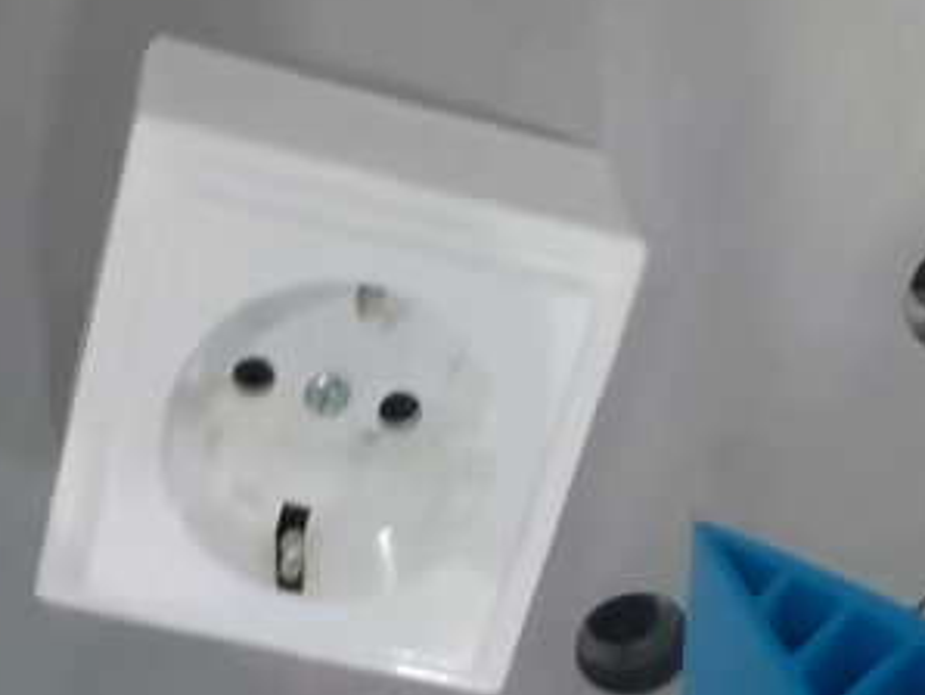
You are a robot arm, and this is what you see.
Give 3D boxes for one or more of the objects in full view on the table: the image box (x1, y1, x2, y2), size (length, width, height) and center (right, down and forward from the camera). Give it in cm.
white power socket: [37, 40, 646, 692], [6.2, 6.0, 5.1], [-1.8, 0.1, 24.3] cm

